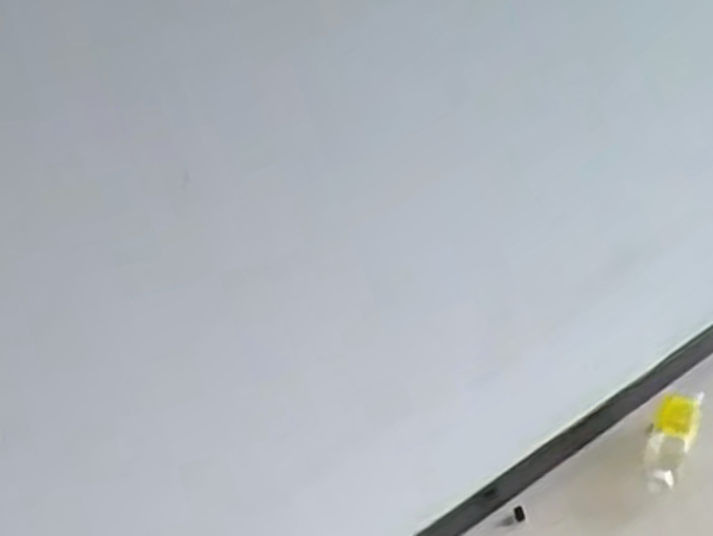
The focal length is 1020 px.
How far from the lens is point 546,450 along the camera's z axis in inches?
48.77

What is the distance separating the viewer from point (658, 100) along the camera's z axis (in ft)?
3.73

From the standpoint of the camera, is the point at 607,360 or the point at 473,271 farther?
the point at 607,360

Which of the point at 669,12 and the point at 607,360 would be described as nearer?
the point at 669,12

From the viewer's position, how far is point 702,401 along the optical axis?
129.8 cm

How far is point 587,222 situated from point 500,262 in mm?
146

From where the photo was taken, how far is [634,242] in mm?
1225

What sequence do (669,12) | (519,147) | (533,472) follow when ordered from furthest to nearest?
(533,472), (669,12), (519,147)

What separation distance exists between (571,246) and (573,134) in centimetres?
13.3

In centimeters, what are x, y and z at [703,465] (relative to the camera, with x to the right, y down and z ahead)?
(42.9, 24.3, 121.4)

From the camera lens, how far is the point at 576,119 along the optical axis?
1.05 meters

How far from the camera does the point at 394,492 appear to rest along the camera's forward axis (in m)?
1.15

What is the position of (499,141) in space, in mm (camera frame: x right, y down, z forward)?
(135, -118, 963)

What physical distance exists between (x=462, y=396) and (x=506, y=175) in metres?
0.26

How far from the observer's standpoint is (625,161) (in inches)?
45.55

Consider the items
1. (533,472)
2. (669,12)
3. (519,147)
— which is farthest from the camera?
(533,472)

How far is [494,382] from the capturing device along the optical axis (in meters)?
1.13

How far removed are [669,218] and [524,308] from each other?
0.889 feet

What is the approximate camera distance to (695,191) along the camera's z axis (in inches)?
49.67

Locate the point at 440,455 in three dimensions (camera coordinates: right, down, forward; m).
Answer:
(0.097, 0.216, 1.155)

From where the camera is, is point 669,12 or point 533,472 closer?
point 669,12

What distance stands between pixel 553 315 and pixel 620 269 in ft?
0.40

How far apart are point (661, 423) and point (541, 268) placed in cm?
29.0
